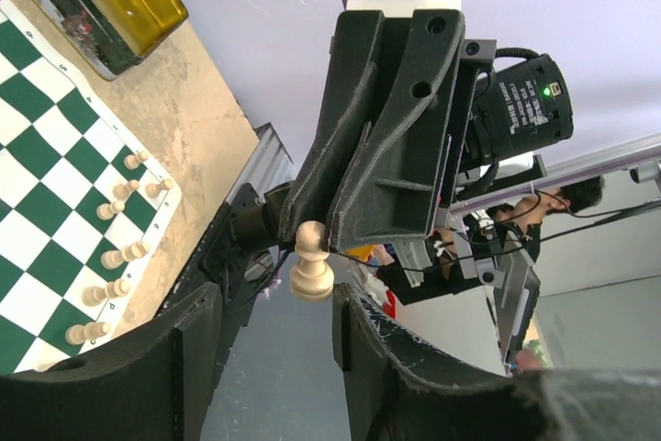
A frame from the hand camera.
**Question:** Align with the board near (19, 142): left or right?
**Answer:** left

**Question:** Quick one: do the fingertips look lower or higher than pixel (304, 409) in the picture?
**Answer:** higher

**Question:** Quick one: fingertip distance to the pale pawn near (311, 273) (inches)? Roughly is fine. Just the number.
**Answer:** 1

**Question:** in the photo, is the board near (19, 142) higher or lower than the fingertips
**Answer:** higher

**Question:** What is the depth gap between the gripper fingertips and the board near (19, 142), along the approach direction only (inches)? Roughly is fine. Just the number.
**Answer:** 8

